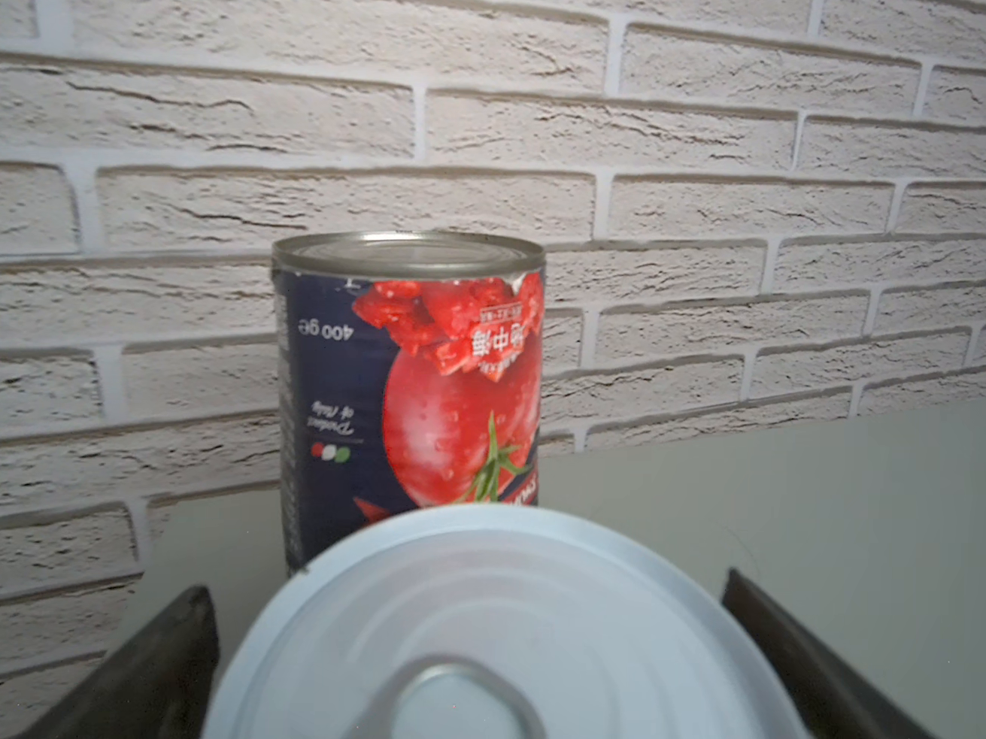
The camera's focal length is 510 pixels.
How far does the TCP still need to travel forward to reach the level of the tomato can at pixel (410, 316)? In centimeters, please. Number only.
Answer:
3.5
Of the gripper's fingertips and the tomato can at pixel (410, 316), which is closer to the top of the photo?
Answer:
the tomato can at pixel (410, 316)
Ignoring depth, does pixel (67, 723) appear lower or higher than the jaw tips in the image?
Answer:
lower
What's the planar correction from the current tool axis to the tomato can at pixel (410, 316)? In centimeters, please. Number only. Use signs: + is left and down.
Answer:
[1.1, -3.9]
